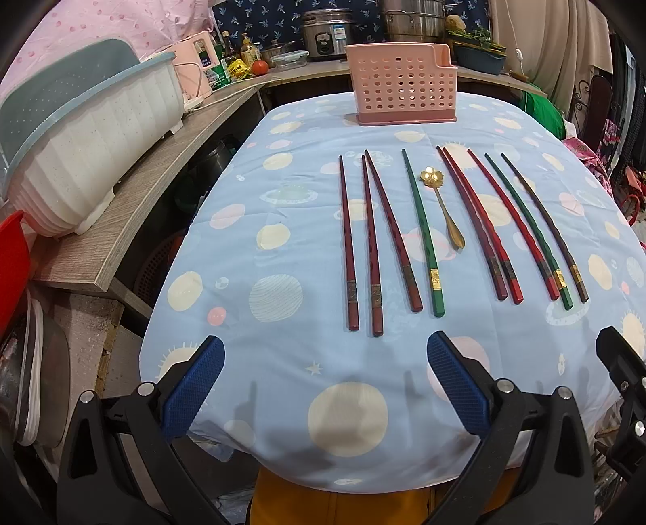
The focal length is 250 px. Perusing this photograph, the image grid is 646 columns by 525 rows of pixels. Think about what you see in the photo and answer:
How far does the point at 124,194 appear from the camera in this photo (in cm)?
27.1

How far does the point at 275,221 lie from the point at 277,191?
0.055 m

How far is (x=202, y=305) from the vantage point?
21.2cm

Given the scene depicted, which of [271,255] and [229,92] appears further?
[229,92]

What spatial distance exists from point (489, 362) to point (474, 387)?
3.98 inches

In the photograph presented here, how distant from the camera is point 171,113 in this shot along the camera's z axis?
356 millimetres

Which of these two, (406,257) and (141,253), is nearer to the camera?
(406,257)

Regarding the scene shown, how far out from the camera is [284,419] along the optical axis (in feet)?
0.471

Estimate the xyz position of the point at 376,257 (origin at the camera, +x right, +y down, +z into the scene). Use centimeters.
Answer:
(4.5, -0.4, 20.6)

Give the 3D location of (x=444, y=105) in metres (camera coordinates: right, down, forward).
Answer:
(0.211, -0.273, 0.333)

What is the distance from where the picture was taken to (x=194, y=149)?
1.075ft

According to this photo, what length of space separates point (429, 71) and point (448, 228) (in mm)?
289

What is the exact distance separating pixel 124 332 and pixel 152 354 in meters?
0.128

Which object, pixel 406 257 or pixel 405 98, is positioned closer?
pixel 406 257

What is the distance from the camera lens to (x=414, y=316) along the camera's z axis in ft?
0.567

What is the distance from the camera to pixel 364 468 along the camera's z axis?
115 mm

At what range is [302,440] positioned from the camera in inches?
5.23

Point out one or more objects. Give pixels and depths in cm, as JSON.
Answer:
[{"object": "pink perforated holder", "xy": [402, 83], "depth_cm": 31.0}, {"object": "table", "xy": [282, 424], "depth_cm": 14.1}, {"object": "small gold spoon", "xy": [443, 206], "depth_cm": 23.2}]
